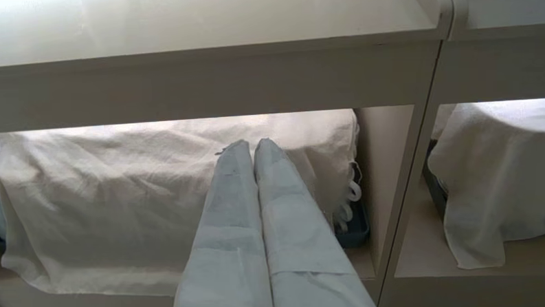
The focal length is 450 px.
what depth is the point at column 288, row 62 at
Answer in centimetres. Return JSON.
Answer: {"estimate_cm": 55.1}
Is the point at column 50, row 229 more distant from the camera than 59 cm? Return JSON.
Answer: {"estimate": true}
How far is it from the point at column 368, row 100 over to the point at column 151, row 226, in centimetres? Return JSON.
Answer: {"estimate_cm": 49.3}
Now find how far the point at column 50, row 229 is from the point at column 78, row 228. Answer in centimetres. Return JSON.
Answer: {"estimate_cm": 5.9}
